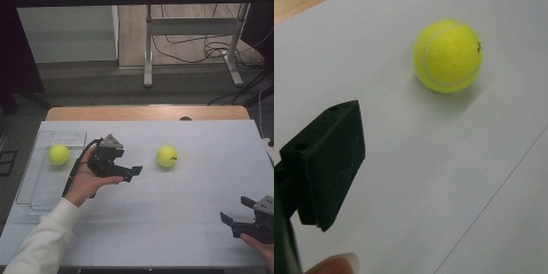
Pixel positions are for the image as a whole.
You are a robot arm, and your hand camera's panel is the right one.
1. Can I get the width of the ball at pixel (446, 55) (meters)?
0.064 m or so.
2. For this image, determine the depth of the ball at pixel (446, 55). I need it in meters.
About 0.207 m from the camera.
